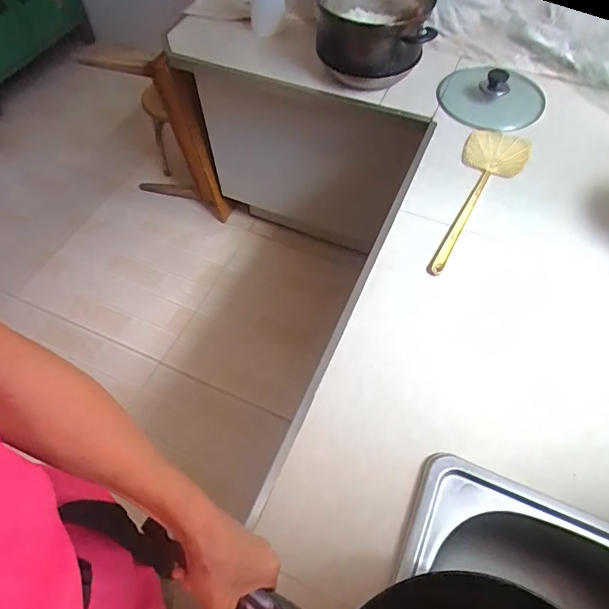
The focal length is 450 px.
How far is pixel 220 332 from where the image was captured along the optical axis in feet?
4.933

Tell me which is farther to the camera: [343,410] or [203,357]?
[203,357]

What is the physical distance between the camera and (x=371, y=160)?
134.9 centimetres

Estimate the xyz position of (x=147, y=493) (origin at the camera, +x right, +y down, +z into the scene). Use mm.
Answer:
(-123, 148, 355)

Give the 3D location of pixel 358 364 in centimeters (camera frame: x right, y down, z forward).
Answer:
(7.8, 8.7, 66.0)

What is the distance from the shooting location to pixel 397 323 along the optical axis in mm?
693

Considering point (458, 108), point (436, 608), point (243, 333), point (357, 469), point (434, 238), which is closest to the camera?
point (436, 608)

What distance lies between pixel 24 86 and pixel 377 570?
7.652ft

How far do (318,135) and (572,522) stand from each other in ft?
3.334

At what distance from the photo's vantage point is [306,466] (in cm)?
59.2

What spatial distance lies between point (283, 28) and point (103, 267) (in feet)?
3.236

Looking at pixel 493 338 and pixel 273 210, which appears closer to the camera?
pixel 493 338

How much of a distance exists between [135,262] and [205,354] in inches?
16.58

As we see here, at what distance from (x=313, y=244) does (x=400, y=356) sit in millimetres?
1027

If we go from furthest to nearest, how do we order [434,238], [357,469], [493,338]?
[434,238], [493,338], [357,469]

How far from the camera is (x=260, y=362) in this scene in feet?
4.671

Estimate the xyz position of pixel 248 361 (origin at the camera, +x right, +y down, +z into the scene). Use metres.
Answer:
(-0.176, 0.180, 1.432)

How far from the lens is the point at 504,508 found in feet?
1.798

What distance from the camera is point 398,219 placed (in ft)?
2.607

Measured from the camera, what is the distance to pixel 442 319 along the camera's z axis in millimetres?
697

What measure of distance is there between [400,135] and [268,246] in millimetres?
608

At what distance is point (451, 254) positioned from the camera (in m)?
0.751

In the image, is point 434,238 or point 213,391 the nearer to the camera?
point 434,238
